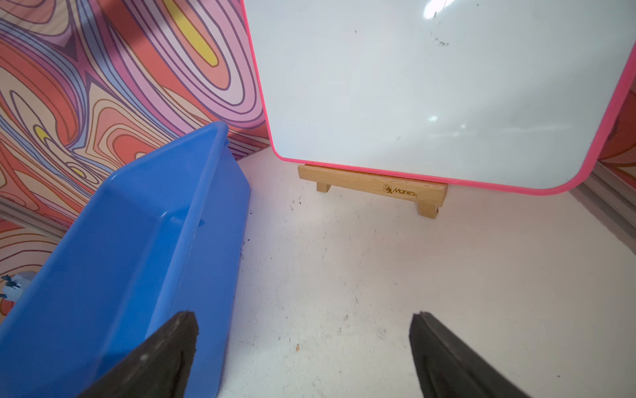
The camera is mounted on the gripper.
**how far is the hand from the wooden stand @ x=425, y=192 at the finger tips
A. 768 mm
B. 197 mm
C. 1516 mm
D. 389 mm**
B

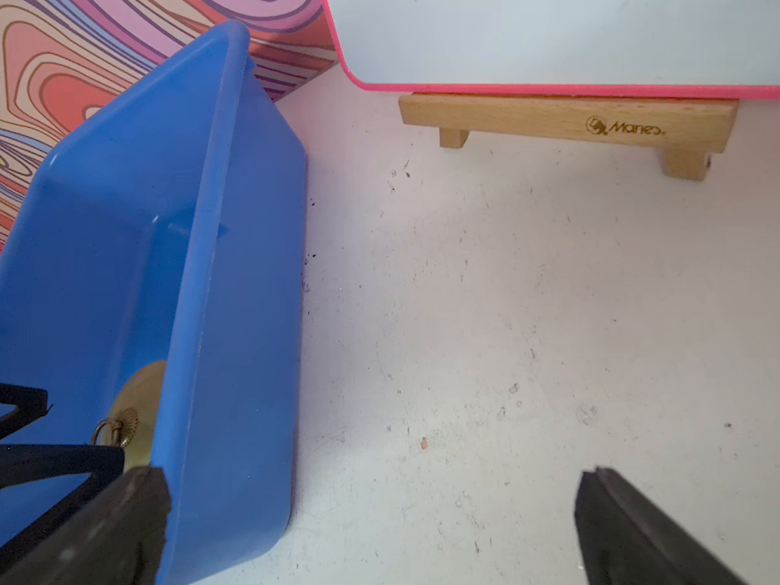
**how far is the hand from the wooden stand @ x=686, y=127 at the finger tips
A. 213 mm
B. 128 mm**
A

